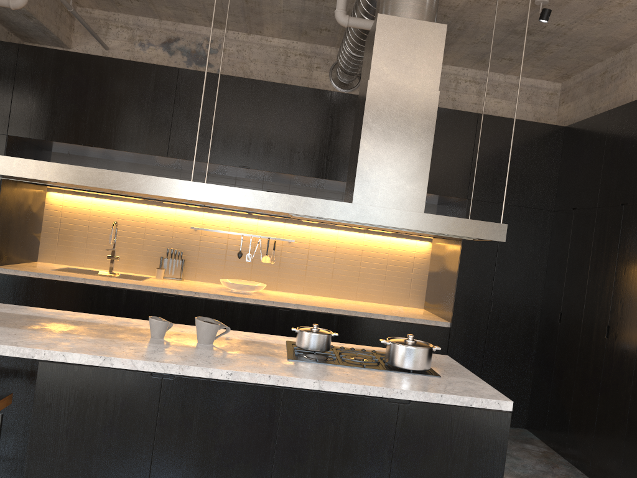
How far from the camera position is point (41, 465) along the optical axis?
2.44 meters

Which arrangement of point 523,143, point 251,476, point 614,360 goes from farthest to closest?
1. point 523,143
2. point 614,360
3. point 251,476

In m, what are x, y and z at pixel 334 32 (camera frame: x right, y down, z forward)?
(0.17, -2.19, 5.85)

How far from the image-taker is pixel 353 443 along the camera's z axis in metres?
2.55

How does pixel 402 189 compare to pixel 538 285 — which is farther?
pixel 538 285

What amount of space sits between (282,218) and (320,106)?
136cm

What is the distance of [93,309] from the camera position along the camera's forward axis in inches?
202

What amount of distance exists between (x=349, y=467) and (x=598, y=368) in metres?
2.82

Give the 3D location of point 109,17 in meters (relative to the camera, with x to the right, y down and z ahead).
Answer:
(-2.31, -2.46, 6.12)

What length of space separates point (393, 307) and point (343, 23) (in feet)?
10.6

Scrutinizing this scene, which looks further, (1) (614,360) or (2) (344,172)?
(2) (344,172)

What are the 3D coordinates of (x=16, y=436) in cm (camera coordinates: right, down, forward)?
(-151, 99, 276)

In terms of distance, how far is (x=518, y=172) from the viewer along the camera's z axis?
5.43m

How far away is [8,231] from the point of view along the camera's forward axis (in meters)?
5.32

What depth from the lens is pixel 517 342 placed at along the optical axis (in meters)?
5.44

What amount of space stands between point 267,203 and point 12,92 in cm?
366

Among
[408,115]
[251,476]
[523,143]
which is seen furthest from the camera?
[523,143]

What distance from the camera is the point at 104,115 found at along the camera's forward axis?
5.13 meters

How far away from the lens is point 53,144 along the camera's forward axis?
5.31 meters

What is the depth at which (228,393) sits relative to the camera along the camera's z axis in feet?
8.20

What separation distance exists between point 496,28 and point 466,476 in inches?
166

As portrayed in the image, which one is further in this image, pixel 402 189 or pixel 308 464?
pixel 402 189

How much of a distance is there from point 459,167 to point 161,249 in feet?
10.9
